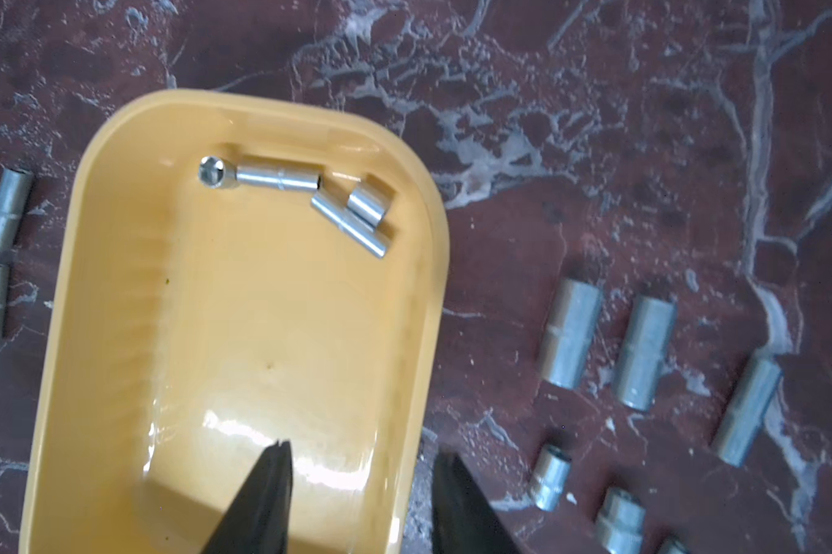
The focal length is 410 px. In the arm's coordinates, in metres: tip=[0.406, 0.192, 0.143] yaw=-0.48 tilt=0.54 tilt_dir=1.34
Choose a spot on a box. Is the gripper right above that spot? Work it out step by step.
Box: at (268, 360)
Where the gripper would land: (393, 348)
Error right in the picture: about -0.071 m
Error up in the picture: about -0.010 m
Picture right, in the arm's axes = (cos(yaw), sin(yaw)) = (cos(-0.48), sin(-0.48)) = (0.887, -0.462)
Picture up, in the arm's axes = (-sin(yaw), cos(yaw)) = (0.462, 0.887)
Move = error right * picture right + error up * picture up = -0.071 * (0.887, -0.462) + (-0.010) * (0.462, 0.887) = (-0.068, 0.024) m
New position = tip + move = (0.406, 0.192) + (-0.068, 0.024) = (0.338, 0.216) m
Distance to move = sqrt((-0.068)^2 + 0.024^2) = 0.072 m
Lined up (within 0.02 m)? 0.072 >= 0.02, so no
